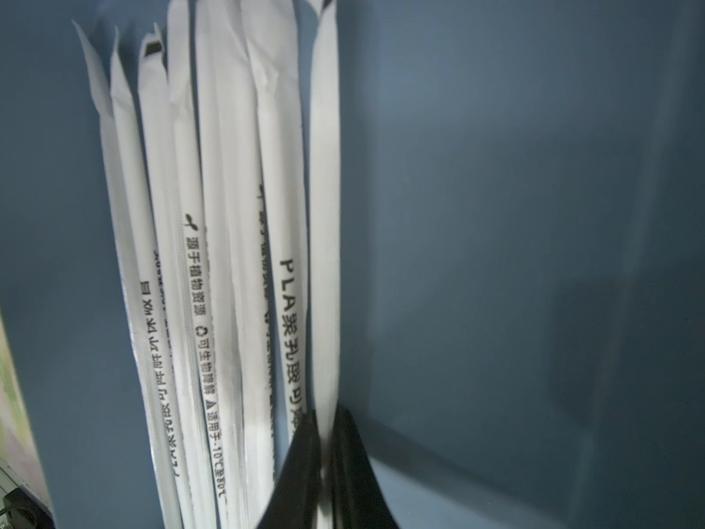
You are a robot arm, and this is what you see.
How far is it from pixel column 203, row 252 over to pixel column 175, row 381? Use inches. 2.4 inches
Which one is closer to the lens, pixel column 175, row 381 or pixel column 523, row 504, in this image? Pixel column 523, row 504
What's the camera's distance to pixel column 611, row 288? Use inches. 2.7 inches
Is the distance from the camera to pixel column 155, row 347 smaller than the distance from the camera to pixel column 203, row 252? No
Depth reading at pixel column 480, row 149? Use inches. 2.7 inches
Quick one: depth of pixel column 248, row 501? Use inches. 4.6 inches
